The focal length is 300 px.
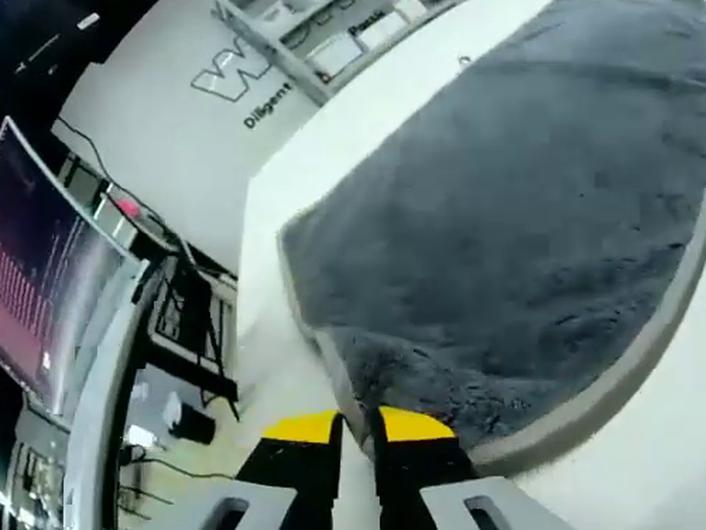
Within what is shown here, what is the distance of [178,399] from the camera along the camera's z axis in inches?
65.00

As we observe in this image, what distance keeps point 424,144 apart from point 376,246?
0.125 metres

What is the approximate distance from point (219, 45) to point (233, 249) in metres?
1.916

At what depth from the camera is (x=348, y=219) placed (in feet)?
0.906

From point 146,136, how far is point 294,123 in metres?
1.348

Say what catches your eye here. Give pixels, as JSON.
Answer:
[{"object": "broad white worktop", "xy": [318, 166]}]

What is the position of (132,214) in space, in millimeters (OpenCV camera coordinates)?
(-1816, -439, 1952)

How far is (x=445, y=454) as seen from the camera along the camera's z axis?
0.072m

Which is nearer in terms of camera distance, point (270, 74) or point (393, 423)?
point (393, 423)

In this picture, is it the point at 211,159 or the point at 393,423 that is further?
the point at 211,159

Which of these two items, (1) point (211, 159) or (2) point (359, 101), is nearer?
(2) point (359, 101)

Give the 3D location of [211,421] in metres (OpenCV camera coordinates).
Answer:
(-0.992, 1.084, 1.710)

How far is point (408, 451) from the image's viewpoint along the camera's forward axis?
7.5cm

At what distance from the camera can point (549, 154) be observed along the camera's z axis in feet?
0.499

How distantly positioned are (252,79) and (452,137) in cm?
257.8

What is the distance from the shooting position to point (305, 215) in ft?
1.120

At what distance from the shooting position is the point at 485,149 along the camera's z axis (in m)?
0.202

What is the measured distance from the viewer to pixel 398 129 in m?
0.335
